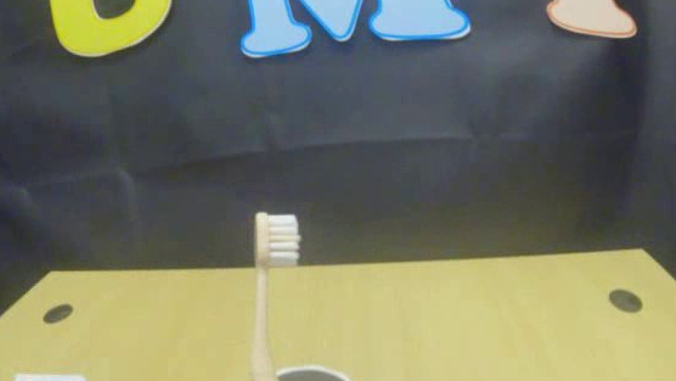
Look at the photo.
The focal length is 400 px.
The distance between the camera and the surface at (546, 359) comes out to 0.332 m.
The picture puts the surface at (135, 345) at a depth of 0.396 m.
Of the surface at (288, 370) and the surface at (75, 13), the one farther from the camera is the surface at (75, 13).
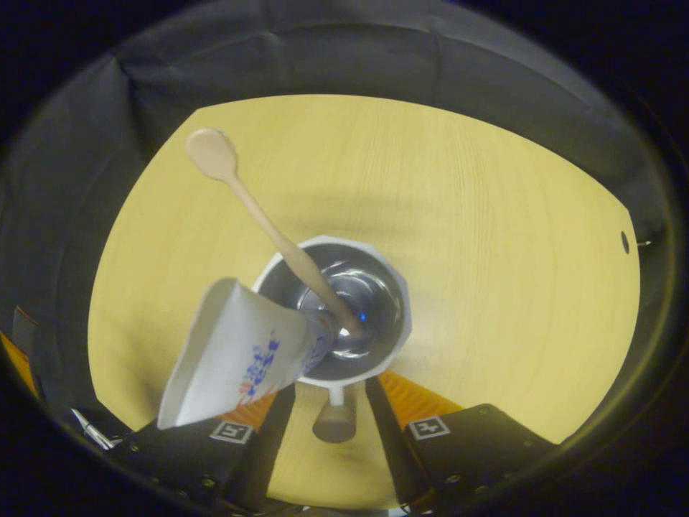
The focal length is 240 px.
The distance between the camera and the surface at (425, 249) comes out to 0.222 m.
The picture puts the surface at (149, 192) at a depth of 0.272 m.
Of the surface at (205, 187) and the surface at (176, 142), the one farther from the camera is the surface at (176, 142).
